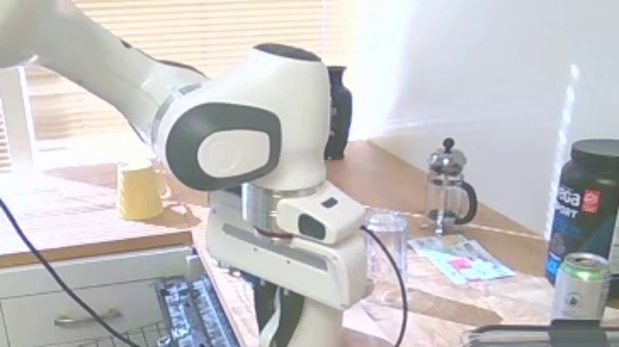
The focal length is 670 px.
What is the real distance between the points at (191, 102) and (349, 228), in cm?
19.7
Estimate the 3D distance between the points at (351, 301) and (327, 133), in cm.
17.0
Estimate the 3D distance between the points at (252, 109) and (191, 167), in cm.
7.6
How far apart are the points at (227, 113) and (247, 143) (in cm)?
3.3
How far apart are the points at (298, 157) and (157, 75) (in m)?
0.167
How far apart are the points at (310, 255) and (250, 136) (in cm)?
15.5
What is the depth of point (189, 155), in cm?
59.6
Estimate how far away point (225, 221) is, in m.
0.759
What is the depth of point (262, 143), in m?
0.610
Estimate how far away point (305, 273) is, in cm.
70.2
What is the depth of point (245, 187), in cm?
68.6
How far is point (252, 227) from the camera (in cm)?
73.0
